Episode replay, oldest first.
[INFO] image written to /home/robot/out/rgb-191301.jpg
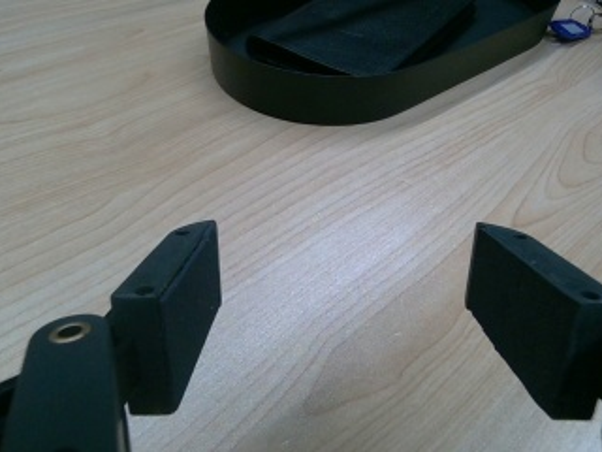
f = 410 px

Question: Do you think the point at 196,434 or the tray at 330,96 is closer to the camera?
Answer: the point at 196,434

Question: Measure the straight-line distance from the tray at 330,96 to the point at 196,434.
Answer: 6.8 inches

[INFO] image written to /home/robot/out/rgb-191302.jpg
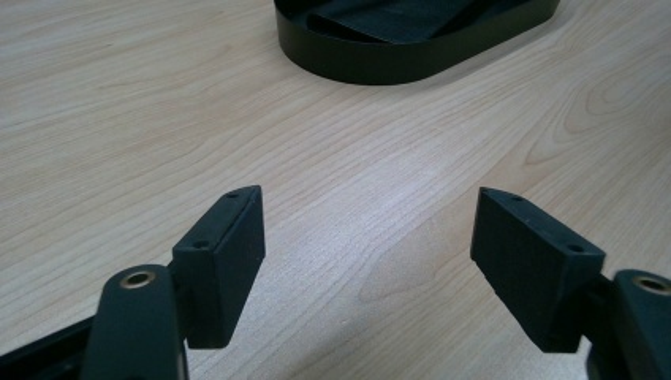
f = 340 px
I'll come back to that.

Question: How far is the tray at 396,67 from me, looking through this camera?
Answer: 9.2 inches

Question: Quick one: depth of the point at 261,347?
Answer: 5.2 inches

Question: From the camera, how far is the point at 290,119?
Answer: 8.6 inches

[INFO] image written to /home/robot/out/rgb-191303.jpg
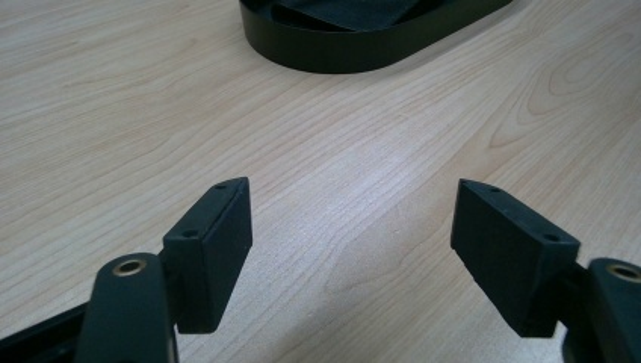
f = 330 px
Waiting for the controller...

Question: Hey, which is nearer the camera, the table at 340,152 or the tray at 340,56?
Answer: the table

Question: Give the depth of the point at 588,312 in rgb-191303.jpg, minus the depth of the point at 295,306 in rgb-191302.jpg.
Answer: -3.2 inches

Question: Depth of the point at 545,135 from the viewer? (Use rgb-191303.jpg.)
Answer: 7.7 inches

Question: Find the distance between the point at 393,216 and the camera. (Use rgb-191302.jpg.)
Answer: 6.8 inches

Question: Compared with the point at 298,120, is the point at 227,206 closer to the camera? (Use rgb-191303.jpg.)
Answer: yes

